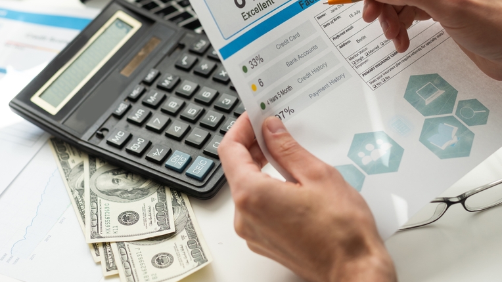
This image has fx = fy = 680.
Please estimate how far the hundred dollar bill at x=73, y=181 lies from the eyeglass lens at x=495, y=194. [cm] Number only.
31.4
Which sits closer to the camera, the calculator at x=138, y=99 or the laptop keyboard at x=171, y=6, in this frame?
calculator
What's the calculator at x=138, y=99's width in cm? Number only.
15.2
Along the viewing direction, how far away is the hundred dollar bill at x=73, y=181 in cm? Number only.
53.0
